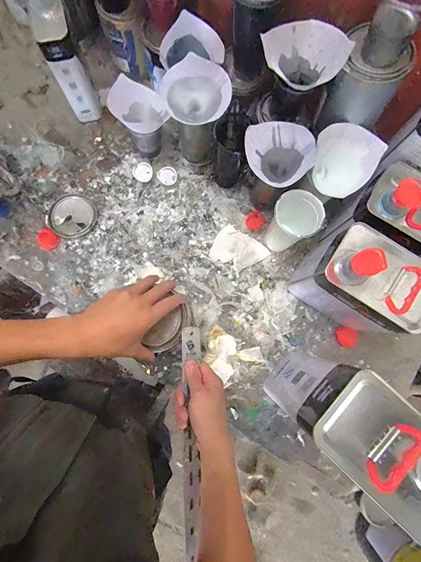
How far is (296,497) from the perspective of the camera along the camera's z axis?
4.255 feet

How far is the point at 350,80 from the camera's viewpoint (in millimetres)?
424

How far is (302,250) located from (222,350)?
10.91 inches

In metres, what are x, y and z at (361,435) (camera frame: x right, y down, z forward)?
(0.170, 0.174, 0.314)

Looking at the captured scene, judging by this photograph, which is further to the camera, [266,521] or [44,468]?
[266,521]

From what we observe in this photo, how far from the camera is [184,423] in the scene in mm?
405

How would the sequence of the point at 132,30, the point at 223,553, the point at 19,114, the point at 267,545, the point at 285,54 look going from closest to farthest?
1. the point at 223,553
2. the point at 285,54
3. the point at 132,30
4. the point at 19,114
5. the point at 267,545

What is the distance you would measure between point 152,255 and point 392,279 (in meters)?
0.434

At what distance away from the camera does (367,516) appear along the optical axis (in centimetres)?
116.6

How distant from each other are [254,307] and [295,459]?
0.307 metres

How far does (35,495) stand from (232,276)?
45.4 centimetres

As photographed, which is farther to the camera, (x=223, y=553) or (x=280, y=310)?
(x=280, y=310)

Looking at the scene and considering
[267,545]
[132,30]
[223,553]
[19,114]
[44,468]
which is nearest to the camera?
[44,468]

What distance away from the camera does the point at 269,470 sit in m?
0.998

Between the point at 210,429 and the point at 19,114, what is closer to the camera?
the point at 210,429

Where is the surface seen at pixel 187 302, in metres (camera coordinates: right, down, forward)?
(-0.048, 0.044, 0.576)

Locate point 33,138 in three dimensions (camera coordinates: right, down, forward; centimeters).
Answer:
(-41.7, -33.6, 65.7)

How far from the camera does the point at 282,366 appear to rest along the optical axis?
22.26 inches

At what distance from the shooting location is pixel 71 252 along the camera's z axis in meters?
0.592

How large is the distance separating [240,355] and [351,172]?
0.402 metres

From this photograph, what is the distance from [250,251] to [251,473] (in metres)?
0.839

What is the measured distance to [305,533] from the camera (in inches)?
49.41

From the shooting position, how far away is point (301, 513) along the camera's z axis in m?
1.267
